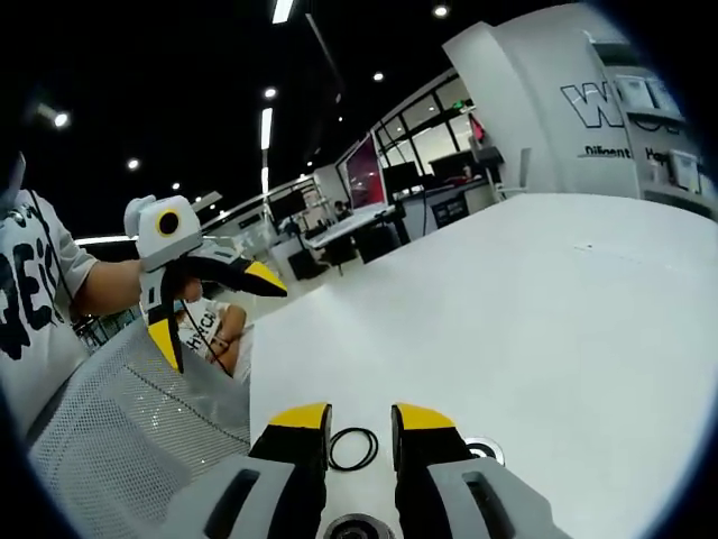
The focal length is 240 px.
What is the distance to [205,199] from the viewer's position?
3.203 meters

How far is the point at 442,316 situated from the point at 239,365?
0.729 m

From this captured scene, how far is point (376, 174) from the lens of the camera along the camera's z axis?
630 mm

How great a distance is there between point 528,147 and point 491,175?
0.540m

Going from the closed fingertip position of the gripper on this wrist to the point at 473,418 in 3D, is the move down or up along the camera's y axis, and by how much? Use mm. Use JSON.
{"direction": "down", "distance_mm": 43}

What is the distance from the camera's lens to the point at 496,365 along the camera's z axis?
0.618 feet

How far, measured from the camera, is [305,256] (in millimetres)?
3519

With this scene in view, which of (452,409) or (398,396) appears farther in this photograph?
(398,396)

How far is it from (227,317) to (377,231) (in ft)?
5.907

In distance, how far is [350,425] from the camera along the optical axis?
0.629 ft

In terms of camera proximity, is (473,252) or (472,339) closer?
(472,339)

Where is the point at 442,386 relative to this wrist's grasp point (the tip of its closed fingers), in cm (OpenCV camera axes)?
(7.1, 3.1, 7.0)

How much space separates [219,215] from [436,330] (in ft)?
16.954

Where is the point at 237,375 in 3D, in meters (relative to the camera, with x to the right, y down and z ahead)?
(-0.423, 0.305, 0.689)

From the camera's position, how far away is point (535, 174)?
1.464 meters

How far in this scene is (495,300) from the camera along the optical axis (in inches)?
11.04

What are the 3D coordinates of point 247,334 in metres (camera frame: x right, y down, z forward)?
(-0.463, 0.195, 0.872)

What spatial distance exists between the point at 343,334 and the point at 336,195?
4537 mm

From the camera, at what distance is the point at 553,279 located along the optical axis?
25.8 cm

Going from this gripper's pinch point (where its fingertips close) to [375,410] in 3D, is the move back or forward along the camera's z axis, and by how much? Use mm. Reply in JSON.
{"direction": "forward", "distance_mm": 73}

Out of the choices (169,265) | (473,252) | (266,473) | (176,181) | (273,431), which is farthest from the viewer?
(176,181)

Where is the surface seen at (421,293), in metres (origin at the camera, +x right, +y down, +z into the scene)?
(0.097, 0.012, 0.377)

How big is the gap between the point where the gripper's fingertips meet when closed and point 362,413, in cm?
9.5

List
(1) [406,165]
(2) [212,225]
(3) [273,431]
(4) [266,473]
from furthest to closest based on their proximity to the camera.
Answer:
(2) [212,225] > (1) [406,165] > (3) [273,431] > (4) [266,473]

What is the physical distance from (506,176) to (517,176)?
150mm

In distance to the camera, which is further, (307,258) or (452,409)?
(307,258)

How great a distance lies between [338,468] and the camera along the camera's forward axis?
0.148m
